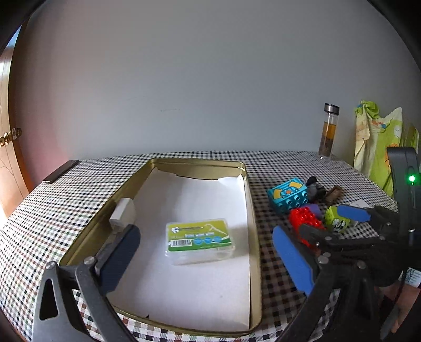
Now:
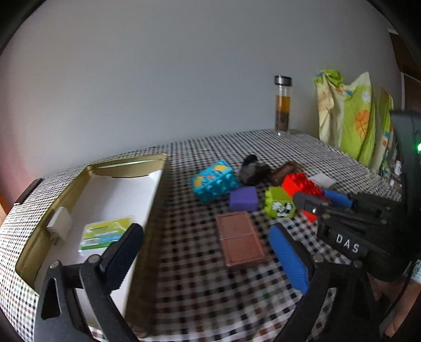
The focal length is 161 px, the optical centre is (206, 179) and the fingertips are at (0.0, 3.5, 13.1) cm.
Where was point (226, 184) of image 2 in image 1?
[300, 200]
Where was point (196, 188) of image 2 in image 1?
[277, 200]
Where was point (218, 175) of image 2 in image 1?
[295, 191]
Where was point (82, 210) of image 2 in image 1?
[146, 205]
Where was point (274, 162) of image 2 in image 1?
[323, 185]
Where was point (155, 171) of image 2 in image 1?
[226, 177]
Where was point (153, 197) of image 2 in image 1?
[250, 204]
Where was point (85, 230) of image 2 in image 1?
[169, 229]
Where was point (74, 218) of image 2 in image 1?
[137, 212]
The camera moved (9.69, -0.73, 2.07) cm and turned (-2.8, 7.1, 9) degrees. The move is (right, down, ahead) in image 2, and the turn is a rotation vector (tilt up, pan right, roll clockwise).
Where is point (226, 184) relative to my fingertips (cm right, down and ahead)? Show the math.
Match in image 1: (300, 200)
Lens distortion: too large to triangulate
Depth ≈ 22.7 cm
Right of the camera = (x − centre x) × depth / focal length = (226 − 206) × 22.7 / 161 = 2.8 cm
Down from the camera = (y − centre y) × depth / focal length = (184 − 179) × 22.7 / 161 = 0.7 cm
From the fingertips = (right, down, depth) − fingertips = (2.8, 0.7, 22.7) − (0.0, 3.5, 13.1) = (2.8, -2.8, 9.6) cm
Between the fingers? no
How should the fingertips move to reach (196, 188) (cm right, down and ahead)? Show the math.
Match in image 1: (277, 200)
Lens distortion: too large to triangulate
Depth ≈ 22.5 cm
Right of the camera = (x − centre x) × depth / focal length = (196 − 206) × 22.5 / 161 = -1.4 cm
Down from the camera = (y − centre y) × depth / focal length = (188 − 179) × 22.5 / 161 = 1.3 cm
From the fingertips = (right, down, depth) − fingertips = (-1.4, 1.3, 22.5) − (0.0, 3.5, 13.1) = (-1.4, -2.2, 9.4) cm
Between the fingers? no
